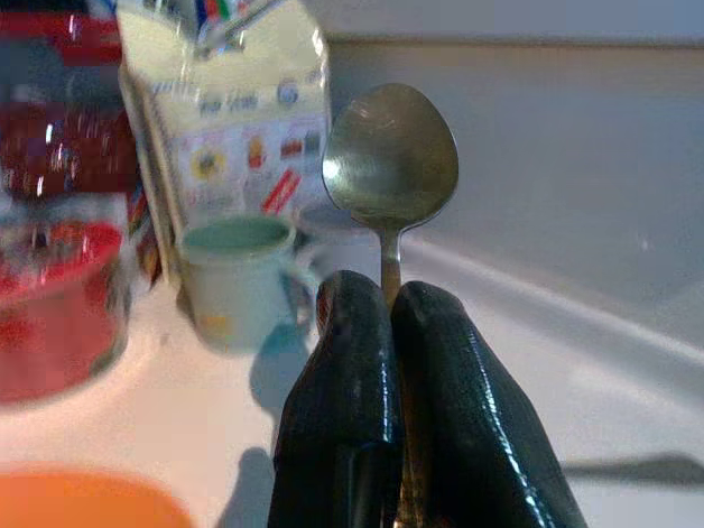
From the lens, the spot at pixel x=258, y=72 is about 13.9 inches away.
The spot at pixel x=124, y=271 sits 14.8 inches from the camera.
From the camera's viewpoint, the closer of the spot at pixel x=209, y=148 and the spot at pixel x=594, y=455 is the spot at pixel x=594, y=455.
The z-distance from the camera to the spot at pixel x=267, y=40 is 14.7 inches.
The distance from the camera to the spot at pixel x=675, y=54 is 9.4 inches.
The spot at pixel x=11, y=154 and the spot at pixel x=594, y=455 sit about 16.7 inches from each other.
